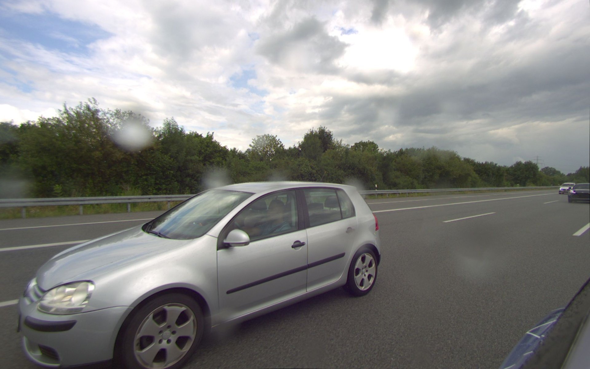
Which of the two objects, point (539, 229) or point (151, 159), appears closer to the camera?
point (539, 229)

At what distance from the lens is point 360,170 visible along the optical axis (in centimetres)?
4212

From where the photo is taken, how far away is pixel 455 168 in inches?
2265

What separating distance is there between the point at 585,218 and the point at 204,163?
28.8m

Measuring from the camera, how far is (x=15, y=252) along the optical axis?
6.30 m

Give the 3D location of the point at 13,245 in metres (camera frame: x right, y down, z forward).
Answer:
(-6.25, 1.40, 6.87)

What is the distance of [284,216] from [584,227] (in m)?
11.1

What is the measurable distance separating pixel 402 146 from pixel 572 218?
180ft

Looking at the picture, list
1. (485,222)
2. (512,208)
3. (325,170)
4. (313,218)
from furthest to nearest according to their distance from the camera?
(325,170)
(512,208)
(485,222)
(313,218)

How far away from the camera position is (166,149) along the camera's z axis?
86.5ft

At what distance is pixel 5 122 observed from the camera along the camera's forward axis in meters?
23.3

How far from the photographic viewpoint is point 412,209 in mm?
15896

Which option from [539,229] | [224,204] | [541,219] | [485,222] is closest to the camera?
[224,204]

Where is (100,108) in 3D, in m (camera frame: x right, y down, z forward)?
(-13.71, -5.04, 21.95)

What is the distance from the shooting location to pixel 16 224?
1030cm

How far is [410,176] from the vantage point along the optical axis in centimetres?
5144

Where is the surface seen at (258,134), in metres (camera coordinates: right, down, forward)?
(-5.99, -8.31, 56.72)

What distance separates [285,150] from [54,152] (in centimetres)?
3554

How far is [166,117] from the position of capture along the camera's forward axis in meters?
26.6

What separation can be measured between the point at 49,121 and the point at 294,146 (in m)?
37.6

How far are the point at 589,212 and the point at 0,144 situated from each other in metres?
36.3

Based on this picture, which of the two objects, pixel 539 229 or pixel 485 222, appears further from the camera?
pixel 485 222

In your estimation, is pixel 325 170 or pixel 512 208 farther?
pixel 325 170
